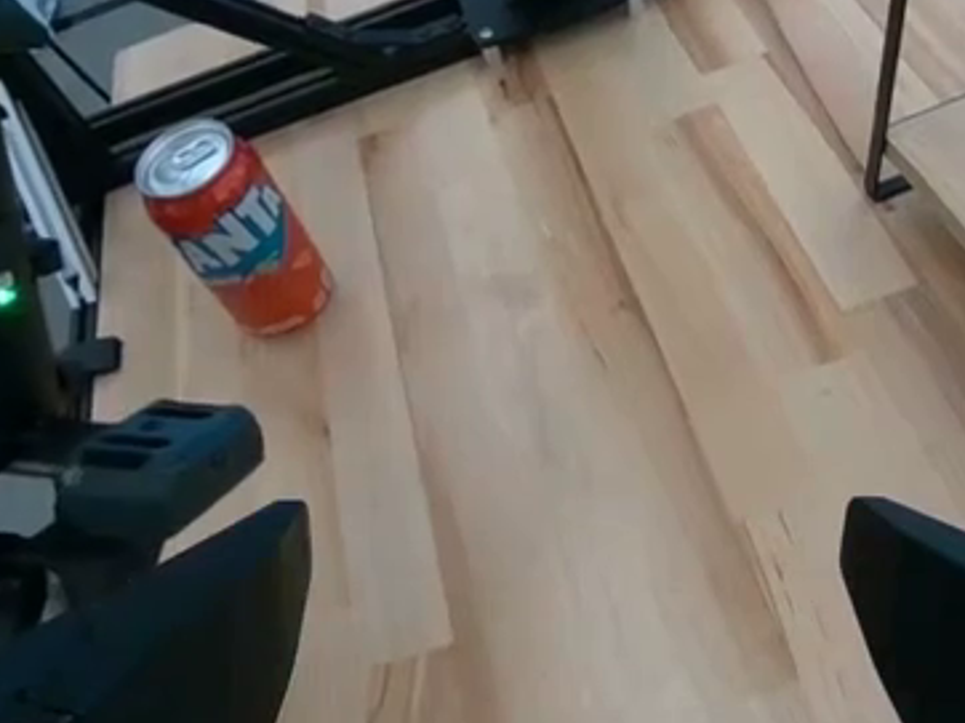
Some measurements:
Judging by the image, how wide do you think the can at pixel (219, 206) is? Report lengths in cm. 6.2
length the can at pixel (219, 206) please
Report lengths in cm. 12.7
